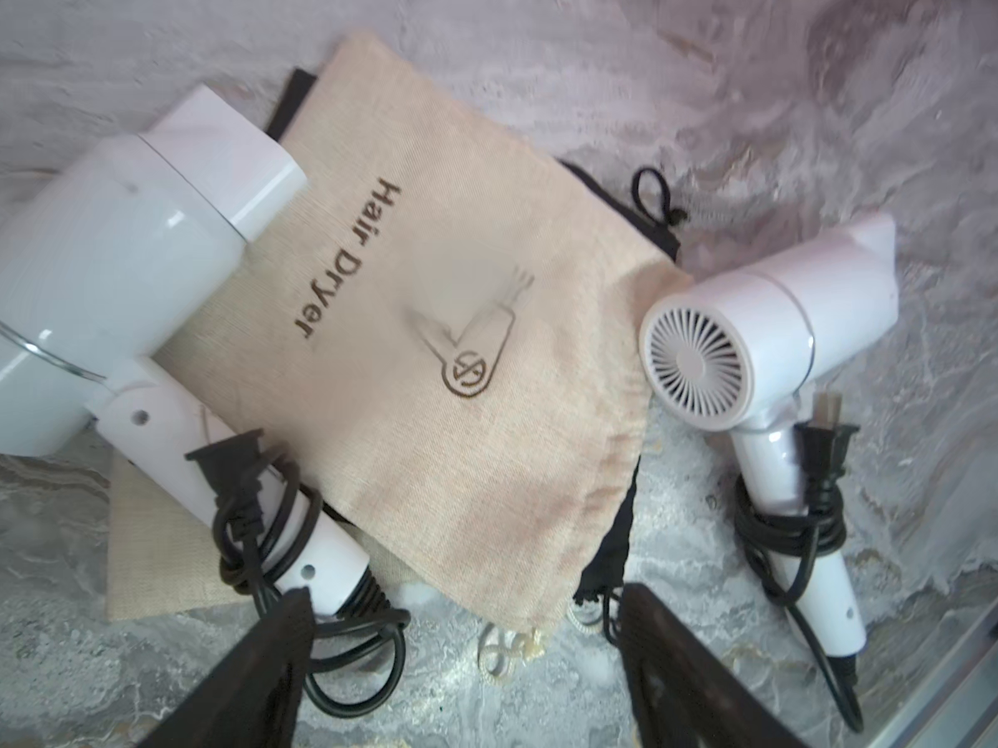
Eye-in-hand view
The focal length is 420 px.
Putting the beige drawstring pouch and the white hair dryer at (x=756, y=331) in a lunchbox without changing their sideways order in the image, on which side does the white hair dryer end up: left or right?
right
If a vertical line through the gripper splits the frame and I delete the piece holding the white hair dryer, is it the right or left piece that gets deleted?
right
